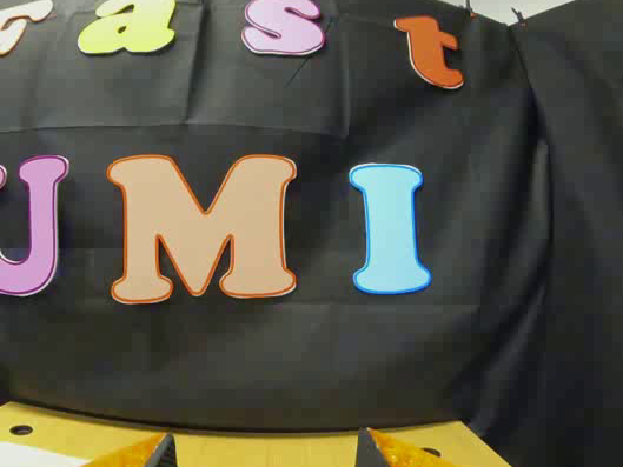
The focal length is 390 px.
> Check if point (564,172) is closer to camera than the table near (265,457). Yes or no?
no
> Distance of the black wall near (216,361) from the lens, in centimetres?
Estimated at 63.5 cm.
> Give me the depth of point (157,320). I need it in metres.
Estimated at 0.618 m.
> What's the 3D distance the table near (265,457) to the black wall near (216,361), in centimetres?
Best guess: 22.0 cm.
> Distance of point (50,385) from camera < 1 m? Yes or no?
yes
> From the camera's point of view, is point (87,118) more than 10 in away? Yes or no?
yes
